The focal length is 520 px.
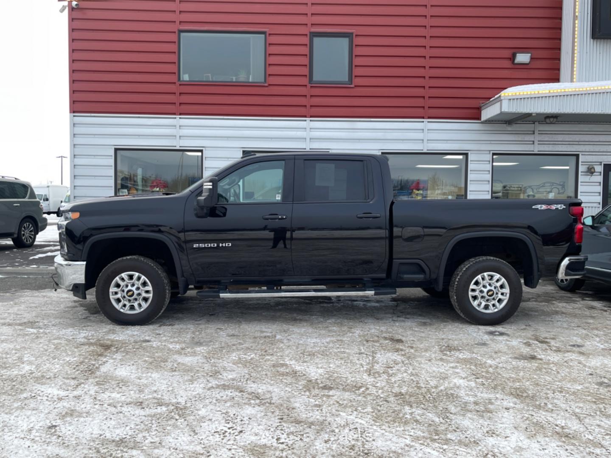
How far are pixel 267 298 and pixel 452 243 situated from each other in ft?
9.05

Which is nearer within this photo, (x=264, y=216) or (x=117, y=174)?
(x=264, y=216)

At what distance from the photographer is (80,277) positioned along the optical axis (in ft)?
18.3

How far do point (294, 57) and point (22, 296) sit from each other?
6.69 meters

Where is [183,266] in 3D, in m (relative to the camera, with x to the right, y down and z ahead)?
(-1.33, 0.40, 5.62)

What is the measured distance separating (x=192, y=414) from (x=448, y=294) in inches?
186

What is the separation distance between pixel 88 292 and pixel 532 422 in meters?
6.50

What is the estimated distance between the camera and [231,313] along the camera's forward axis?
6.32 metres

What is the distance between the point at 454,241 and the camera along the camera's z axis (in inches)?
224

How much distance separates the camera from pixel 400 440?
120 inches

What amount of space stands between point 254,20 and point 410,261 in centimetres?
698

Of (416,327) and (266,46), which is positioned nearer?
(416,327)

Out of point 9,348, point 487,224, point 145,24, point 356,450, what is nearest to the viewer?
point 356,450

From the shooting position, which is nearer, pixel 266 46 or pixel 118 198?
pixel 118 198

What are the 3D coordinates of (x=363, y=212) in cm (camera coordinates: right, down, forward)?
(64, -18, 571)

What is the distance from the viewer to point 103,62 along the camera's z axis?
10508 mm

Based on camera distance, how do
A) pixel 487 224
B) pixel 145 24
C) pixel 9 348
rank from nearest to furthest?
1. pixel 9 348
2. pixel 487 224
3. pixel 145 24

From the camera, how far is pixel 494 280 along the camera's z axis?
5723 millimetres

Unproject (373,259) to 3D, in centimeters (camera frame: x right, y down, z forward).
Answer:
(74, 33, 570)

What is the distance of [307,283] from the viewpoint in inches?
225

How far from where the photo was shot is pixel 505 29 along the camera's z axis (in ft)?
35.0

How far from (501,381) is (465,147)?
7.52m

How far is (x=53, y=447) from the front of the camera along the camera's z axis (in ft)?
9.70
